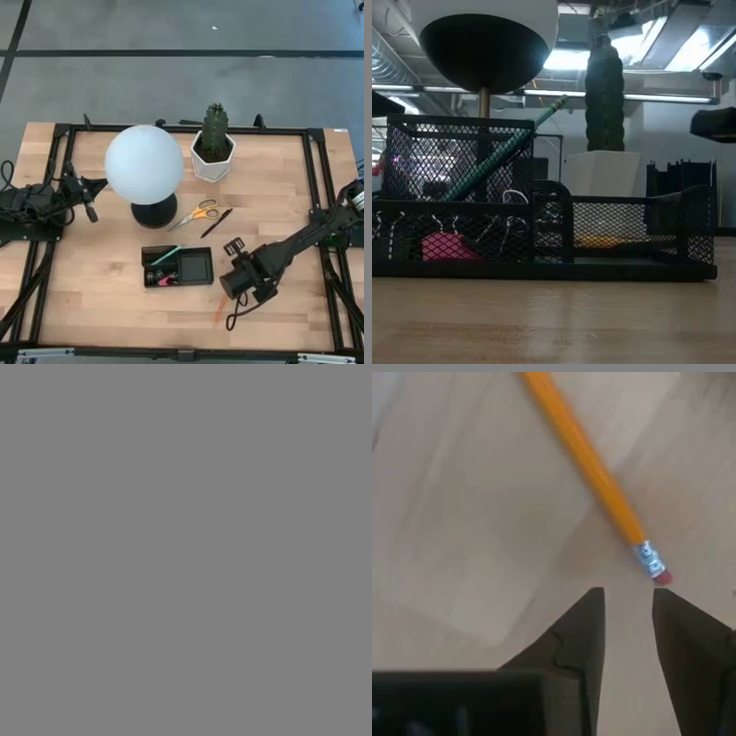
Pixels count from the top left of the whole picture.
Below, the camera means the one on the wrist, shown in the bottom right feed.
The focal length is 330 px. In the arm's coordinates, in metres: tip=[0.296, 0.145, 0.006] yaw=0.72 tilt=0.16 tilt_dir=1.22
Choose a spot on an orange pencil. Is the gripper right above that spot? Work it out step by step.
Orange pencil: at (585, 457)
Spot straight below the gripper: (615, 589)
Gap right in the picture ≈ -0.013 m
Gap up in the picture ≈ 0.049 m
Picture right, in the arm's axes = (cos(yaw), sin(yaw)) = (cos(0.72), sin(0.72)) = (0.752, 0.659)
Picture up, in the arm's axes = (-sin(yaw), cos(yaw)) = (-0.659, 0.752)
Move = gap right × picture right + gap up × picture up = -0.013 × (0.752, 0.659) + 0.049 × (-0.659, 0.752) = (-0.042, 0.028) m
New position = tip + move = (0.296, 0.145) + (-0.042, 0.028) = (0.254, 0.173) m
Length of the move = √((-0.042)² + 0.028²) = 0.050 m
Lined up (within 0.02 m)? 0.050 ≥ 0.02, so no
